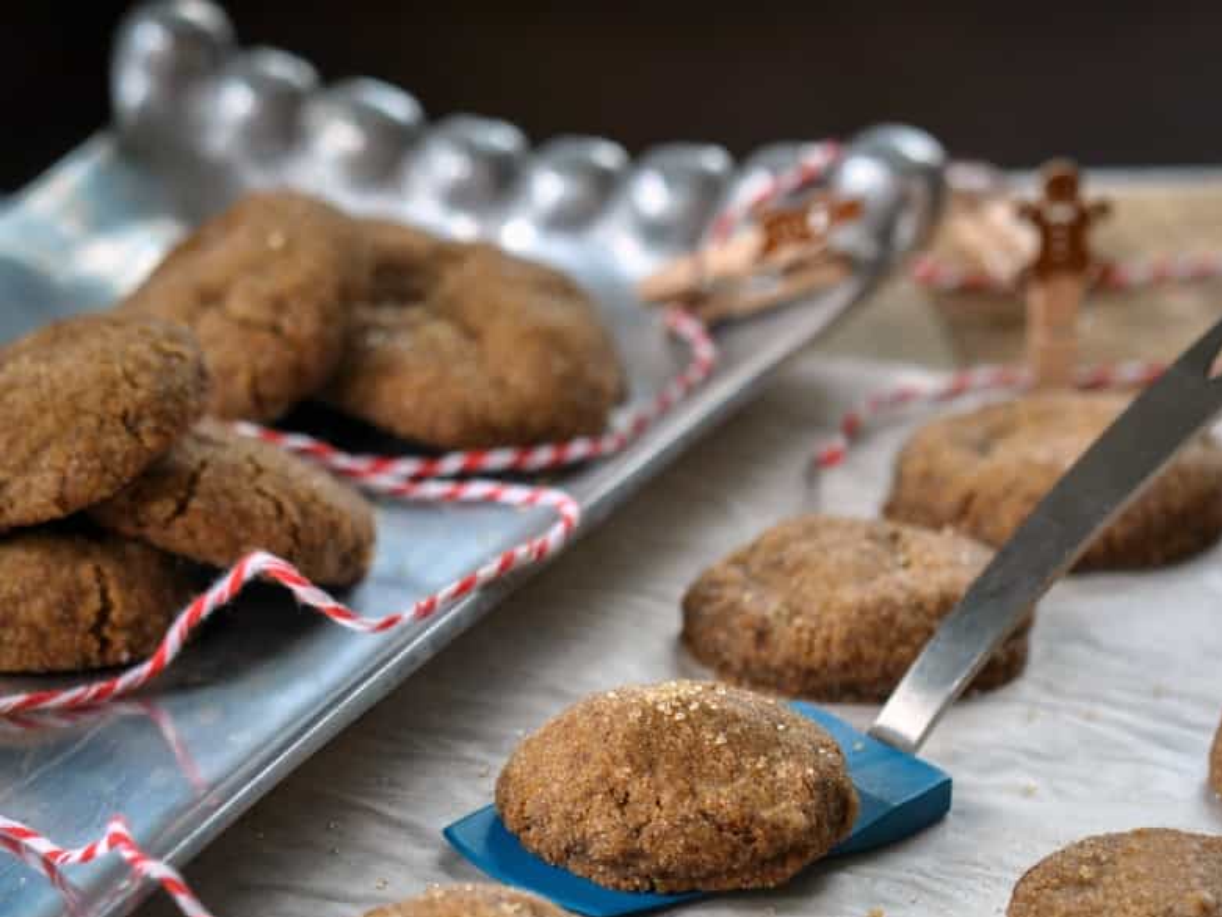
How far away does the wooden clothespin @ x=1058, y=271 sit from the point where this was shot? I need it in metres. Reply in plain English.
The distance from the camera to the wooden clothespin @ x=1058, y=271 is 0.658 metres.
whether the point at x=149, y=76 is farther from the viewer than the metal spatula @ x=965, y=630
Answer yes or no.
Yes
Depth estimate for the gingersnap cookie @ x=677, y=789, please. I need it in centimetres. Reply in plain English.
In this image, the depth of the gingersnap cookie @ x=677, y=789 is roughly 47.6 centimetres.
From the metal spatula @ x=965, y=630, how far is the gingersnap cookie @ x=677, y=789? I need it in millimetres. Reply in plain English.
The straight-line distance between the metal spatula @ x=965, y=630 and the gingersnap cookie @ x=677, y=789 is 68 millimetres.
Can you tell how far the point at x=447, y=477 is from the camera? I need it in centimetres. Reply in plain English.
The distance from the camera to the point at x=447, y=477 is 59.2 centimetres.
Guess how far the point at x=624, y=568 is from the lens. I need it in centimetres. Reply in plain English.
The point at x=624, y=568 is at a depth of 59.1 centimetres.
